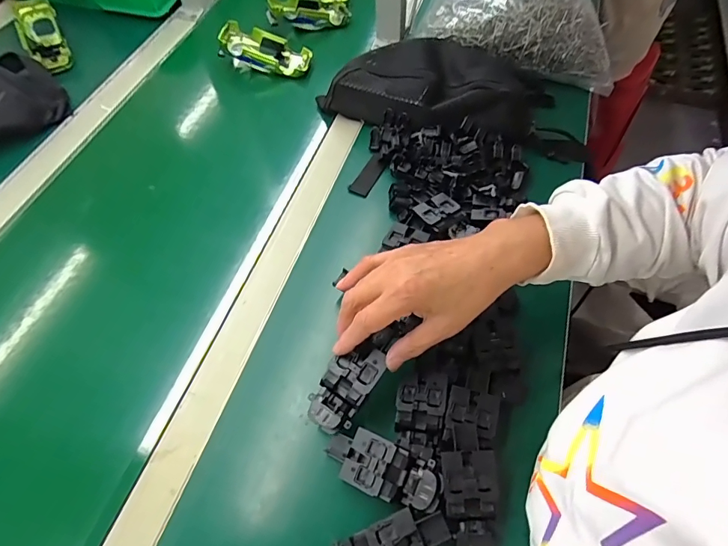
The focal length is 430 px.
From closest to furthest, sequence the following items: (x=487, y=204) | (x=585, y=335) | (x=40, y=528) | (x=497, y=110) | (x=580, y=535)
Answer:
(x=580, y=535)
(x=487, y=204)
(x=497, y=110)
(x=40, y=528)
(x=585, y=335)

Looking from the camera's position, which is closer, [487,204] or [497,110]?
[487,204]

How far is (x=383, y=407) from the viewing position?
394mm

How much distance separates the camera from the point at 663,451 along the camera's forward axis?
0.686 ft

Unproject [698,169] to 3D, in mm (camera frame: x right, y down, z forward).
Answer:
(261, -81, 324)

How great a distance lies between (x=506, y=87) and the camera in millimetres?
535

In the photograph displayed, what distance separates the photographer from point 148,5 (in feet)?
2.367

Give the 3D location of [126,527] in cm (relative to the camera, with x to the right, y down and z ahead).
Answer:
(-19.3, 20.8, 35.5)

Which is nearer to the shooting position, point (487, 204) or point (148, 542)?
point (148, 542)

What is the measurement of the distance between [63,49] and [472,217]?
0.679 meters

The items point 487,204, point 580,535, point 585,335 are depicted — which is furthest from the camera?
point 585,335

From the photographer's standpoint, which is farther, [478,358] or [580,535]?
[478,358]

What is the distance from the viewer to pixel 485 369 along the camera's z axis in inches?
15.57

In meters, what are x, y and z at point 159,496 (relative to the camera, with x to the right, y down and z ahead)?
(-0.172, 0.189, 0.367)

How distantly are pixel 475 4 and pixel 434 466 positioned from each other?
1.965ft

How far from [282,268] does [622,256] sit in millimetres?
326

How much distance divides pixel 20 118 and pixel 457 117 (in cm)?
56.3

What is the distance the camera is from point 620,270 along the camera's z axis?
1.158ft

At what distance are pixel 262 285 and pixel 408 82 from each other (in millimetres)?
324

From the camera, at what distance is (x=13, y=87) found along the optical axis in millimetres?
573

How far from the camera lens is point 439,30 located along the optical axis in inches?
23.94

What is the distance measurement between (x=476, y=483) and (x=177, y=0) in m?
0.845

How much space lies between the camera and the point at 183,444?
388 millimetres
